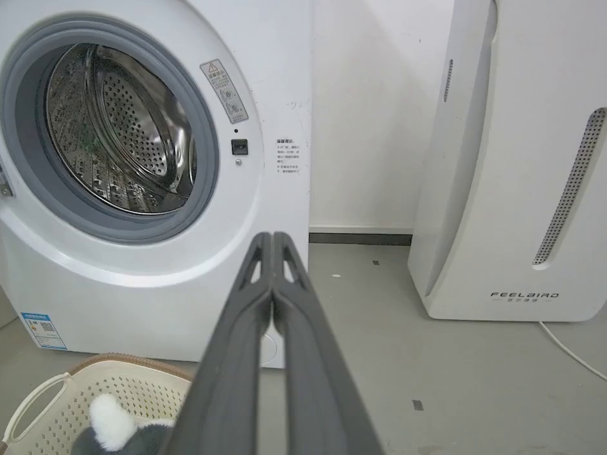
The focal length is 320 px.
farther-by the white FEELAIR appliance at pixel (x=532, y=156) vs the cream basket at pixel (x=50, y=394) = 13 cm
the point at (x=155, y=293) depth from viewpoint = 55 cm
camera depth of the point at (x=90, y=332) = 61 cm
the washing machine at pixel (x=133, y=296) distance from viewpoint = 55 cm
